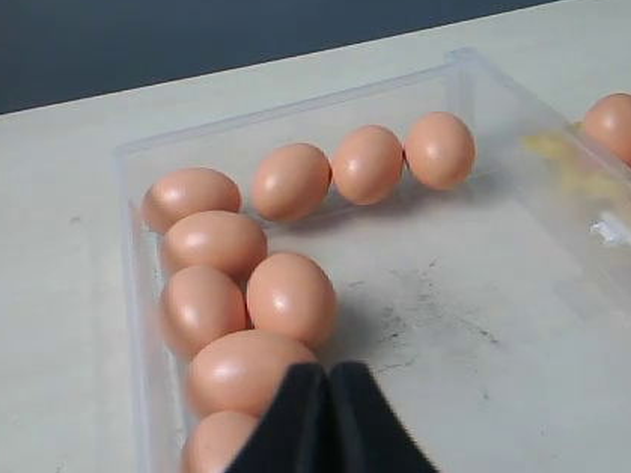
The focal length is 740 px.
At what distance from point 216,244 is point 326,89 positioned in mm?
276

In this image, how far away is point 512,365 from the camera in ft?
1.118

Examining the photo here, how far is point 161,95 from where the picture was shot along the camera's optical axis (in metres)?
0.639

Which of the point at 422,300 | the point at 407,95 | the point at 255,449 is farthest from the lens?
the point at 407,95

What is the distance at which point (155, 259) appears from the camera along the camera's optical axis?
0.422 meters

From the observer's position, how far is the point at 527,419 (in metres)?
0.315

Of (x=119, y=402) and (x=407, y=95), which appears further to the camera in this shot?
(x=407, y=95)

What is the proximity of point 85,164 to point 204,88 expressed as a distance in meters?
0.139

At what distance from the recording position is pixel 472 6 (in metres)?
1.023

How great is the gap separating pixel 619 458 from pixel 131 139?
41.8cm

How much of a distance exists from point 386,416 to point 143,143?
0.371 m

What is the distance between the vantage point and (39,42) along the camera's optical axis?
878 mm

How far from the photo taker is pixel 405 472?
8.3cm

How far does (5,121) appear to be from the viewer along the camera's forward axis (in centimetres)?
62.1

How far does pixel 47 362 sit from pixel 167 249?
0.271ft

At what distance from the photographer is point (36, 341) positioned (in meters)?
0.396

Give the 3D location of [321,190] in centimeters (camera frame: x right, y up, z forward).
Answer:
(0.4, 2.7, 43.1)

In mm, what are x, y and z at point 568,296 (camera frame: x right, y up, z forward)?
(128, -30, 376)

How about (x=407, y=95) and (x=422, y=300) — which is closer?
(x=422, y=300)

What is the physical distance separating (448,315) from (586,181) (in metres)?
0.112

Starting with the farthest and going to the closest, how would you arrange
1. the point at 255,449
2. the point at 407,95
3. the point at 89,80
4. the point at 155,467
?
the point at 89,80 > the point at 407,95 > the point at 155,467 > the point at 255,449

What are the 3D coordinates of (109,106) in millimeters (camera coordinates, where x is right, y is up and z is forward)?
(-175, 110, 628)
